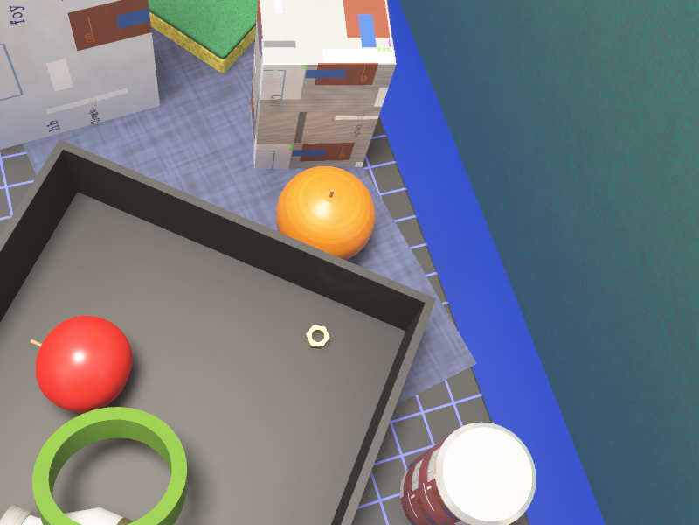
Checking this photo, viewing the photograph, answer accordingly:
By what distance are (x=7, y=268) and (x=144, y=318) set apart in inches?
4.21

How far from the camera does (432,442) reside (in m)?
0.677

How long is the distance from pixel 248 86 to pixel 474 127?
0.706m

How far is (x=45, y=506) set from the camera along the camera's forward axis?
21.12 inches

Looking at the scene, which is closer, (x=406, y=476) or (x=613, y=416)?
(x=406, y=476)

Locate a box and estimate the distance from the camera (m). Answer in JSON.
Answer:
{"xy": [318, 80], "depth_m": 0.620}

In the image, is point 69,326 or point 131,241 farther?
point 131,241

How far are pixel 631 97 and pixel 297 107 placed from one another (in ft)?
1.605

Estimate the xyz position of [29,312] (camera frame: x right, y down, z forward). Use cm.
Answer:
(-24.4, 3.8, 66.5)

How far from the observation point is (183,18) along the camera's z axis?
749 millimetres

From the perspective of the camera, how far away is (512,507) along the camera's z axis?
545mm

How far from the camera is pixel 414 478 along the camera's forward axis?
60.9 centimetres

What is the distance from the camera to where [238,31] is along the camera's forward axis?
752 millimetres

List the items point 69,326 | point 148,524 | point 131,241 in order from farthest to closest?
point 131,241 > point 69,326 > point 148,524

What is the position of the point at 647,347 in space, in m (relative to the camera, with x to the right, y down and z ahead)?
(0.365, 0.105, 1.073)

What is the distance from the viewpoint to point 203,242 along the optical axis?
0.699 m

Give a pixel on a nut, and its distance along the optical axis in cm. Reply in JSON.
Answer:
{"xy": [317, 330], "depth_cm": 68.5}

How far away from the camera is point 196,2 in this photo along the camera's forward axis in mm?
757

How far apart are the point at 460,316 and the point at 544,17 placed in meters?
0.487
